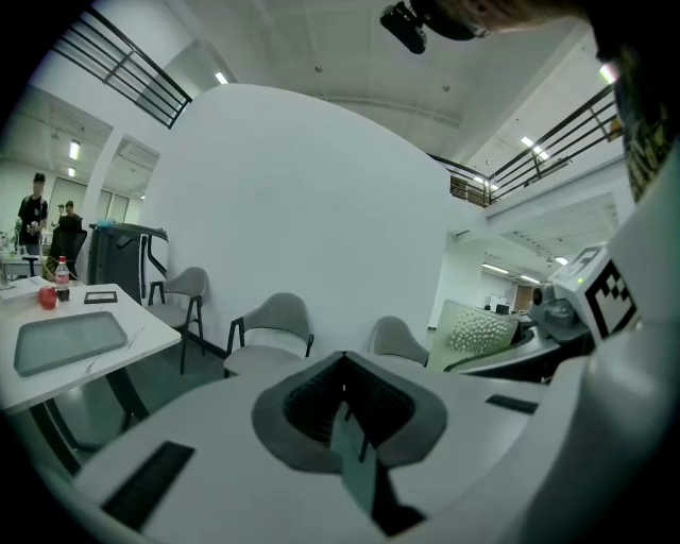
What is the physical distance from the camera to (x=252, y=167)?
116.6 cm

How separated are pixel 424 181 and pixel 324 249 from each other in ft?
3.028

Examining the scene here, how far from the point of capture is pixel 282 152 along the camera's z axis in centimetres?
114.2

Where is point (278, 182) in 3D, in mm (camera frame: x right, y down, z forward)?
(-498, -748, 1144)

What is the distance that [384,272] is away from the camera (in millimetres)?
1076

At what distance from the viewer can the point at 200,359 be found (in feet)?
3.439

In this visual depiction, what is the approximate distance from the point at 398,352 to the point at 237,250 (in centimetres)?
145.1

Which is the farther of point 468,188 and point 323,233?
point 468,188

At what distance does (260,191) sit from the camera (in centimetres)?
115.8

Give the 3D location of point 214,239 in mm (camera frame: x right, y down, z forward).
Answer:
(-1120, -312, 1191)

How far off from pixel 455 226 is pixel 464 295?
2085mm

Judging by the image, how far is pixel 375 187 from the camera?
1065 mm

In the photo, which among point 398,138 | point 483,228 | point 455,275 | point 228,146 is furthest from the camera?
point 455,275

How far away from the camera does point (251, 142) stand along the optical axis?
1.169m

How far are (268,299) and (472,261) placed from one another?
5.077 metres

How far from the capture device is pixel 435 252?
1.054 m

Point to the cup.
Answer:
(476, 334)

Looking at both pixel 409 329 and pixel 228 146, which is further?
pixel 228 146
